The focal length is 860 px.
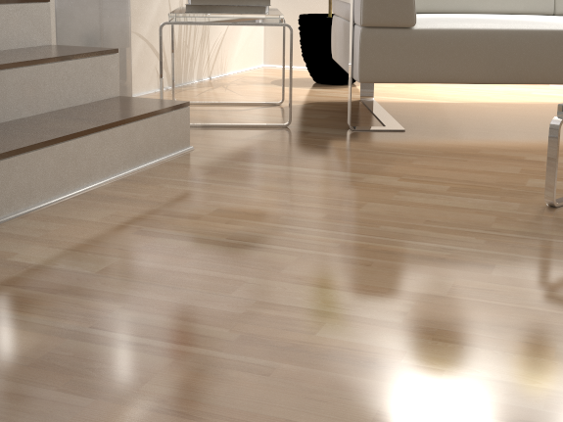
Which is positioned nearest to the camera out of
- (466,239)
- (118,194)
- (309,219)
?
(466,239)

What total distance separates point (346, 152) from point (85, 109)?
0.79 metres

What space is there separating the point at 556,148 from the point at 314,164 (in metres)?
0.73

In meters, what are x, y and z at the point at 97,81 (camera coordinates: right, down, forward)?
(-0.56, -0.39, 2.61)

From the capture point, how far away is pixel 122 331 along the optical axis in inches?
53.2

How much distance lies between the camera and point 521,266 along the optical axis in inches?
64.8

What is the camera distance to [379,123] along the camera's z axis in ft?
10.4

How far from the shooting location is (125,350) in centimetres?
129

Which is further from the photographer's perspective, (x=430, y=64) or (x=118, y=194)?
(x=430, y=64)

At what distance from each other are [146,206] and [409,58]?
3.85ft

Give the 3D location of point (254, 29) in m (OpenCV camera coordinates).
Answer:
(-0.16, -1.03, 4.81)

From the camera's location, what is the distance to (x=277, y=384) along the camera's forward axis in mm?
1186

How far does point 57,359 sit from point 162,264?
1.36 ft

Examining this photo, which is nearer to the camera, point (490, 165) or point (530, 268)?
point (530, 268)

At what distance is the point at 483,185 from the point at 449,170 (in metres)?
0.18

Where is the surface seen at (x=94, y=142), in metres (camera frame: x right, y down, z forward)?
(-0.47, -0.18, 2.20)

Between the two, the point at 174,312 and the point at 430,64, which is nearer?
the point at 174,312

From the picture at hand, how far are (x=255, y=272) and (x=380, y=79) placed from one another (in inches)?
54.8

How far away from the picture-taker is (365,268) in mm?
1631

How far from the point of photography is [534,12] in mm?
3381

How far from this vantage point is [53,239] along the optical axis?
179cm

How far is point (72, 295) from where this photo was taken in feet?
4.91

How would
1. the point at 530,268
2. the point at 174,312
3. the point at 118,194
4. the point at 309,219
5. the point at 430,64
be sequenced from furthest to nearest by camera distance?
the point at 430,64
the point at 118,194
the point at 309,219
the point at 530,268
the point at 174,312
